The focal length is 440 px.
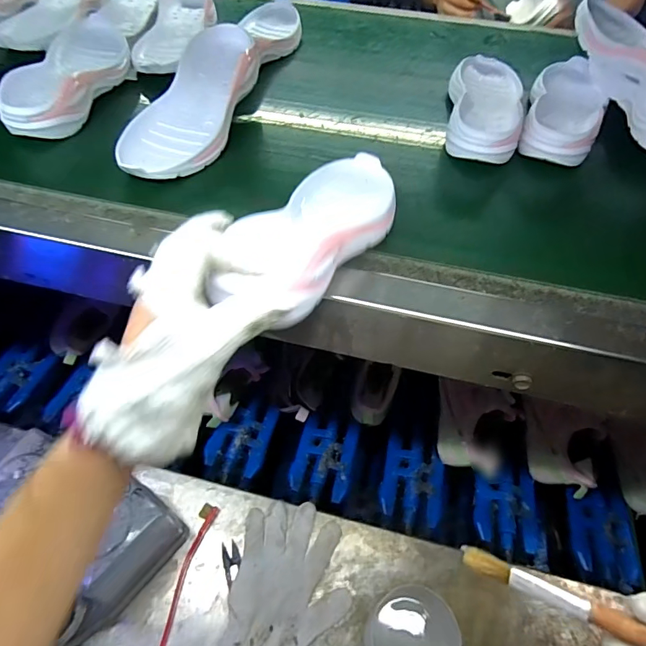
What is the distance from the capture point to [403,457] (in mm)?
703

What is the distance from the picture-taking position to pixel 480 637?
0.53 meters

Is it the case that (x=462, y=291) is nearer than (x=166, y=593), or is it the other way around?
(x=462, y=291)

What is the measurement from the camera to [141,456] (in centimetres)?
23.0

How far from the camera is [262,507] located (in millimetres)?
610

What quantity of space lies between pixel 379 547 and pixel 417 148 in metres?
0.51

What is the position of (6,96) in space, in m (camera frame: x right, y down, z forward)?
(-0.337, -0.241, 0.465)

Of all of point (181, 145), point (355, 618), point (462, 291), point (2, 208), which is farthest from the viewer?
point (355, 618)

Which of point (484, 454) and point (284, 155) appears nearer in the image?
point (284, 155)

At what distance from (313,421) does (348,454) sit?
7.9cm

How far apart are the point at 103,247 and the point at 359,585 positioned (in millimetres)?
500

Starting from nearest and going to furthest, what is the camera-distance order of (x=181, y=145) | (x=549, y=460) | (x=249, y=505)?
(x=181, y=145) < (x=249, y=505) < (x=549, y=460)

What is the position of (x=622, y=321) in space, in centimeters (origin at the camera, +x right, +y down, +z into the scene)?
(23.9, -0.1, 35.0)

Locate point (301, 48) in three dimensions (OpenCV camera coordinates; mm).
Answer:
(-33, -427, 681)

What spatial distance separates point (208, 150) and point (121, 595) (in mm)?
534

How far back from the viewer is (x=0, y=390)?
747 millimetres

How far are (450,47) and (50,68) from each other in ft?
1.83

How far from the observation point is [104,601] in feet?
1.68

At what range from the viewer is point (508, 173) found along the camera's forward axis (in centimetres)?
49.9

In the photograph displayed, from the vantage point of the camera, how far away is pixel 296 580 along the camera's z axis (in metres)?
0.56

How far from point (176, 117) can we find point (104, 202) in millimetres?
138

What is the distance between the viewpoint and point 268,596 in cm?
54.1

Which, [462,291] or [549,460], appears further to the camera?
[549,460]
